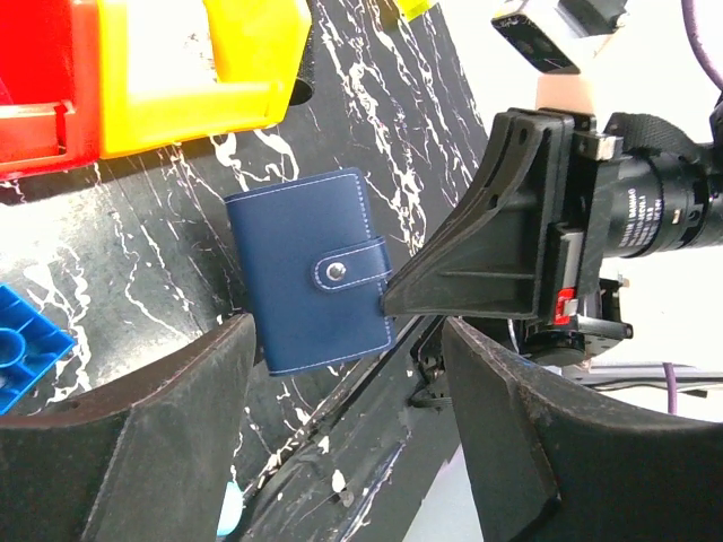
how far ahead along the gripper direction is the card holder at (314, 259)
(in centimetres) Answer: 8cm
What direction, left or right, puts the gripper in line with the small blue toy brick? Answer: left
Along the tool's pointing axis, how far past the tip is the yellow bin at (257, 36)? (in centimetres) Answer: 19cm
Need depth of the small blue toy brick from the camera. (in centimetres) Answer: 16cm
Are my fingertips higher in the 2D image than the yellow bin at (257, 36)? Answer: no
